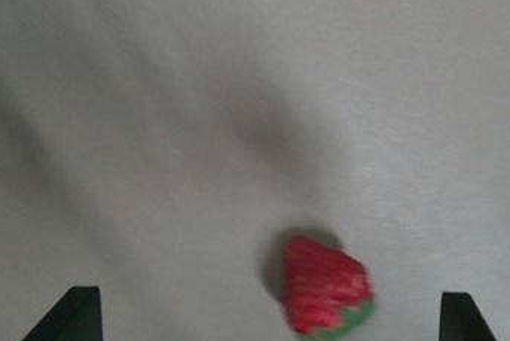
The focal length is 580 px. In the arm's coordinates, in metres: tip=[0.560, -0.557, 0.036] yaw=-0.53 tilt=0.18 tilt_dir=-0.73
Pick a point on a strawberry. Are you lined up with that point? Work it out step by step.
Strawberry: at (327, 294)
Going straight down, the gripper lands at: (258, 265)
Gap right in the image ≈ 0.019 m
Gap up in the image ≈ -0.001 m
Image right, in the arm's axes = (cos(yaw), sin(yaw)) = (cos(-0.53), sin(-0.53)) = (0.863, -0.506)
Image up, in the arm's axes = (-sin(yaw), cos(yaw)) = (0.506, 0.863)
Move = gap right * image right + gap up * image up = 0.019 * (0.863, -0.506) + (-0.001) * (0.506, 0.863) = (0.016, -0.010) m
Target = tip + move = (0.560, -0.557) + (0.016, -0.010) = (0.576, -0.567) m
Distance to move = sqrt(0.016^2 + (-0.010)^2) = 0.019 m
Lined up (within 0.02 m)? 0.019 < 0.02, so yes
